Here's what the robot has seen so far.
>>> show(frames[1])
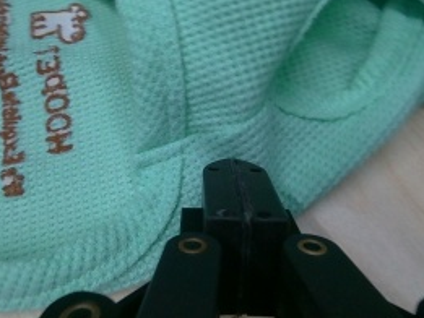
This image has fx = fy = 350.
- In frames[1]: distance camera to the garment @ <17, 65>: 13.7 centimeters
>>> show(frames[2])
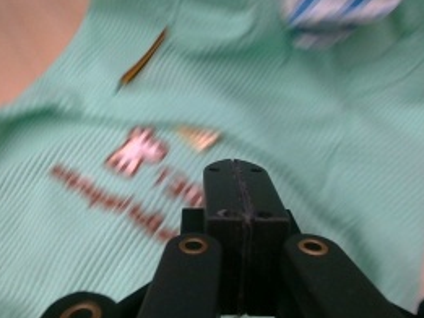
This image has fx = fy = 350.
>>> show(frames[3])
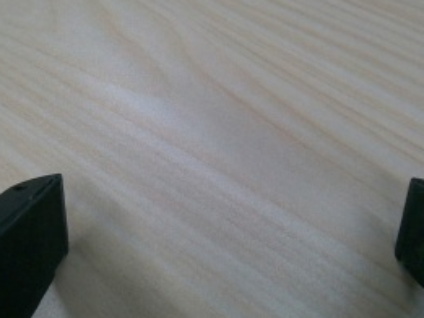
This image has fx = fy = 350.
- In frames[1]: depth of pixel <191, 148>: 9.8 centimeters
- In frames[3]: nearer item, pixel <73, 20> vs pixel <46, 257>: pixel <46, 257>
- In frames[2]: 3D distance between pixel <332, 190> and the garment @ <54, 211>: 11.0 centimeters
